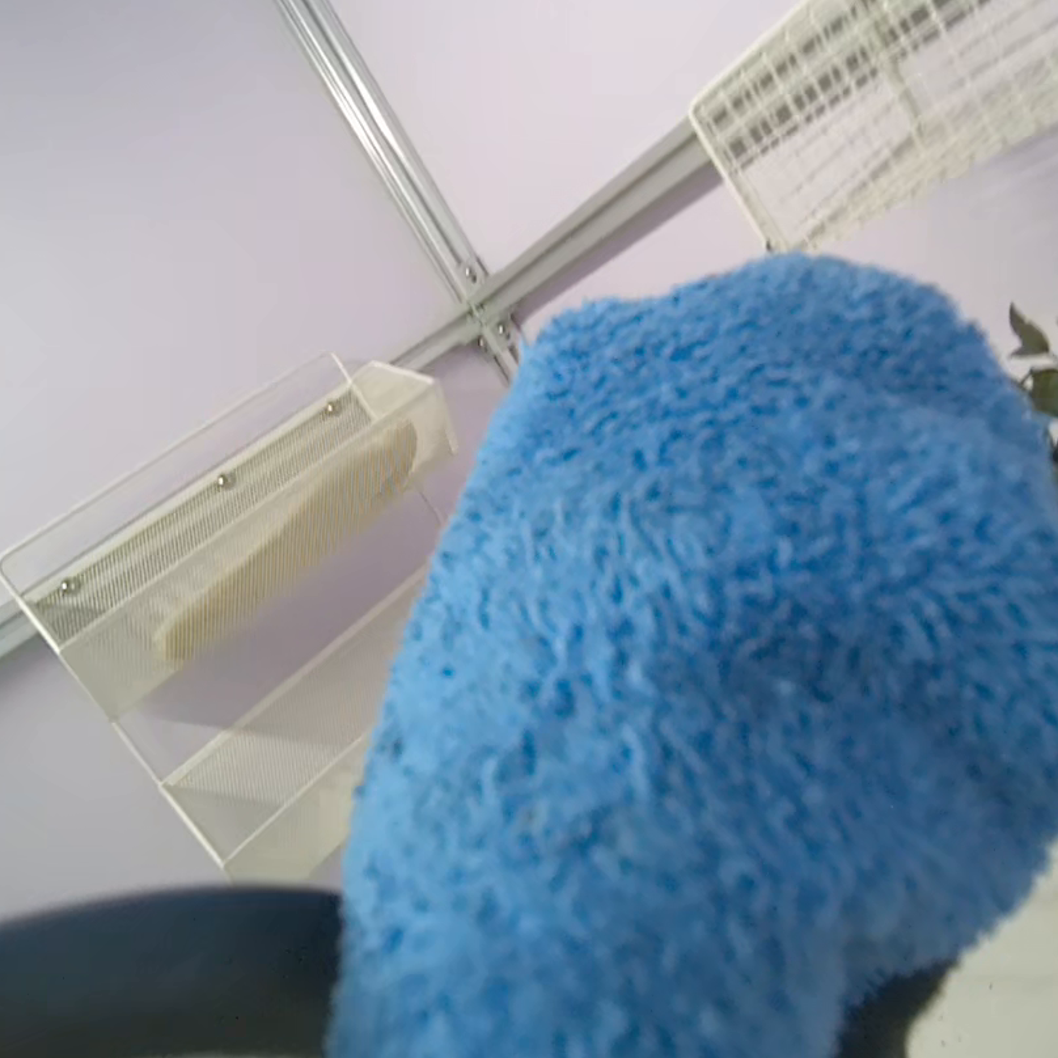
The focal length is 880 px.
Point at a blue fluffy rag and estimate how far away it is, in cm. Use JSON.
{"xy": [773, 694], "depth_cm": 5.9}
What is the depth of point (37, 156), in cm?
71.4
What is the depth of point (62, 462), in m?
0.70
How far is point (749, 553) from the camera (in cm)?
6.1
